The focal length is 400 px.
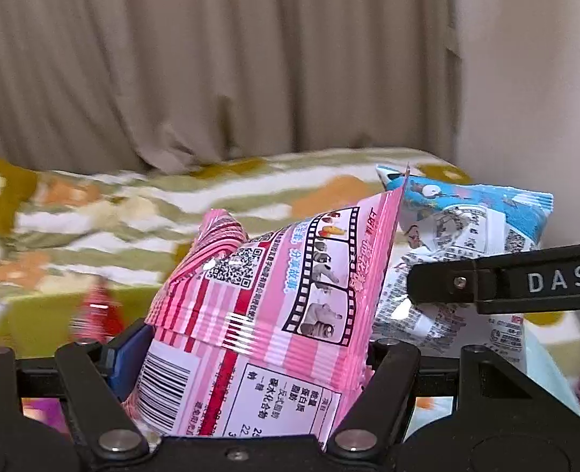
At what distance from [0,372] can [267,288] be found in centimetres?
8.1

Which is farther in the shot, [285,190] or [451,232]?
[285,190]

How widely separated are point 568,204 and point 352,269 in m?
1.115

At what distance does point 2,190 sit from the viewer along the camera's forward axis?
0.977 meters

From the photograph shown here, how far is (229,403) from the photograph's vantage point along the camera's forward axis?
0.107 m

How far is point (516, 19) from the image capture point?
3.093 feet

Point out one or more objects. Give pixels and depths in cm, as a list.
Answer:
- blue bag (471, 248): 18.9 cm
- yellow-green box (42, 318): 39.1 cm
- pink striped snack bag (278, 312): 11.9 cm

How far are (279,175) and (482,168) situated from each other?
76.9 cm

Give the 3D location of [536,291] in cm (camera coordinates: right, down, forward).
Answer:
(9.0, 2.0, 12.3)

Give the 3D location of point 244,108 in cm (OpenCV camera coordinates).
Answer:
(-15.1, -44.6, 134.7)

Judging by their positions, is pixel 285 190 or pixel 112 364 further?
pixel 285 190

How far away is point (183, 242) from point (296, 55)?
32.31 inches

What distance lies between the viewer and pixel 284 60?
52.25 inches

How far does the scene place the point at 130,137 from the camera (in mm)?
1252

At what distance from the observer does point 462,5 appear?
3.929 ft

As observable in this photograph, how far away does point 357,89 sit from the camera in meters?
1.413

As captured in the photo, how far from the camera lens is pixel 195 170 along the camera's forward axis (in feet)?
4.456

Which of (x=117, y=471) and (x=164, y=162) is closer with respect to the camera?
(x=117, y=471)
